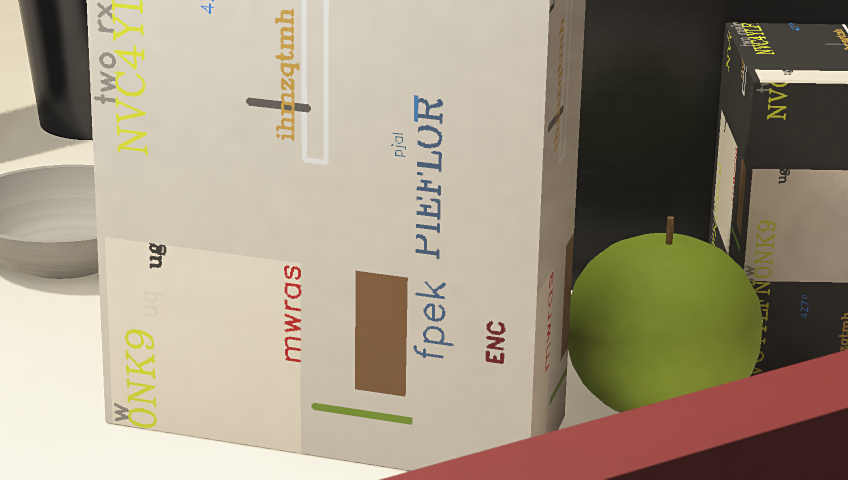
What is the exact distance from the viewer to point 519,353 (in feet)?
2.313

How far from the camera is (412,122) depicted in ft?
2.248

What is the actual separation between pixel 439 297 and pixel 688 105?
193 millimetres

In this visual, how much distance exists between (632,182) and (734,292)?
127 mm

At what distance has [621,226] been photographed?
87.2 centimetres

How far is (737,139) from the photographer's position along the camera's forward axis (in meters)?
0.797

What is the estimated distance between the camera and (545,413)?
2.418 feet

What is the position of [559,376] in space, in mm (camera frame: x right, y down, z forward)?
(49, 50, 754)

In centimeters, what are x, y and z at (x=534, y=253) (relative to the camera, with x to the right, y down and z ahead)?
(3.7, 0.4, 69.0)

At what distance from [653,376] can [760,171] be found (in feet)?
0.305

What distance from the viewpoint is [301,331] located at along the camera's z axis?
28.58 inches

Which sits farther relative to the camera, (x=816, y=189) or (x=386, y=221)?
(x=816, y=189)

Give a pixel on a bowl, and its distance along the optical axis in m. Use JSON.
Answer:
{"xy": [49, 217], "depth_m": 0.928}

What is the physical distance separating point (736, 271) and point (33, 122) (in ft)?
1.473

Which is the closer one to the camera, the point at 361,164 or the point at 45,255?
the point at 361,164

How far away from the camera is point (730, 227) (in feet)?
2.658

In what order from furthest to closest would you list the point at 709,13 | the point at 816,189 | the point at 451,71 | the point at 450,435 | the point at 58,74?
the point at 58,74, the point at 709,13, the point at 816,189, the point at 450,435, the point at 451,71

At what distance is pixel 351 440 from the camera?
0.737 m
